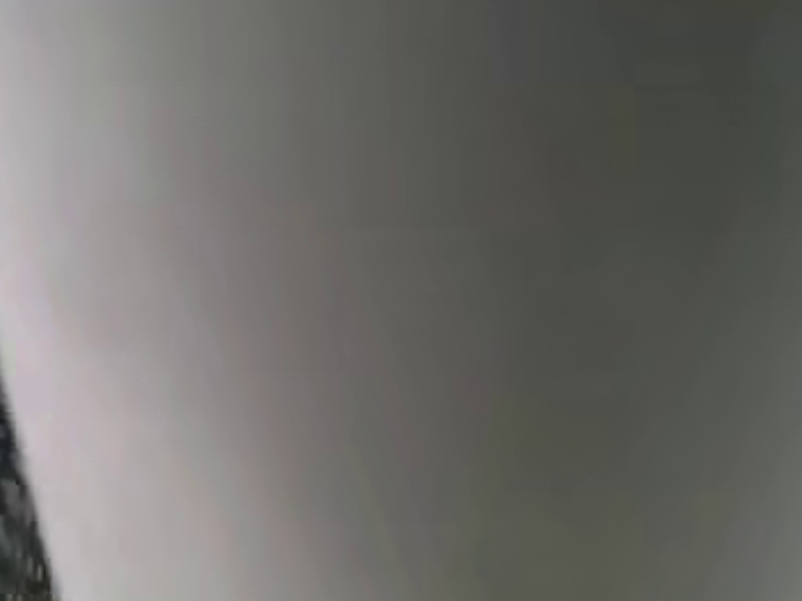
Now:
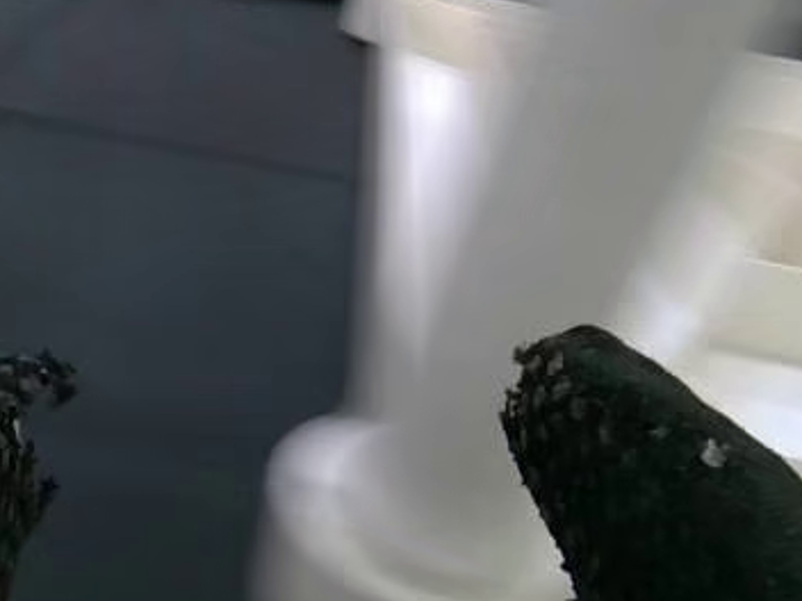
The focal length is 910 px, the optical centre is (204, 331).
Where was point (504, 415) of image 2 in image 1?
on the gripper
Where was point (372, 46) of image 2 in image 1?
hidden
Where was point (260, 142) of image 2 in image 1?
hidden
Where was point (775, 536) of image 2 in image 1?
on the gripper
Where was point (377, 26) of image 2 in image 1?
hidden
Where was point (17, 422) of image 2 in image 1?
on the gripper
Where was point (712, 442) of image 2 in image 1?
on the gripper
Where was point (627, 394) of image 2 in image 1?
on the gripper
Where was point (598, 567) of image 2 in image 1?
on the gripper
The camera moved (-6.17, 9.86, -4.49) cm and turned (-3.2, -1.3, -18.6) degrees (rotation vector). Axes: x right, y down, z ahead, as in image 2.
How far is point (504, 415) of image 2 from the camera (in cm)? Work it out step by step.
Same point in image 1: it moves with the camera, so can't triangulate
Estimated depth: about 10.2 cm
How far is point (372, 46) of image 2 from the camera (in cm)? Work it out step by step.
Same point in image 1: hidden, so can't triangulate
Estimated depth: about 57.6 cm
